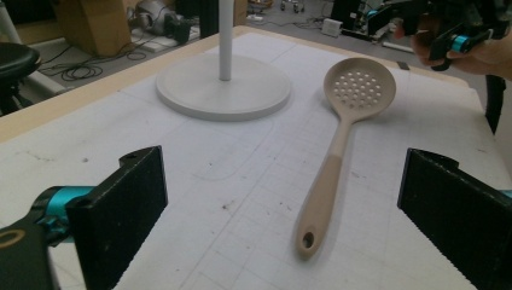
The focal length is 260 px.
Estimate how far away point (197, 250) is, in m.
0.203
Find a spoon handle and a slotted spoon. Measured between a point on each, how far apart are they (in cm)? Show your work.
Spoon handle: at (319, 206), depth ≈ 22.9 cm
Slotted spoon: at (360, 86), depth ≈ 40.1 cm
Offset in the image plane ≈ 17.8 cm
Depth offset = 40.1 − 22.9 = 17.2 cm
Total distance = √(offset in the image plane² + depth offset²) = √(17.8² + 17.2²) = 24.8 cm
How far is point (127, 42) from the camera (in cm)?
201.1
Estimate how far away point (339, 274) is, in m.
0.199
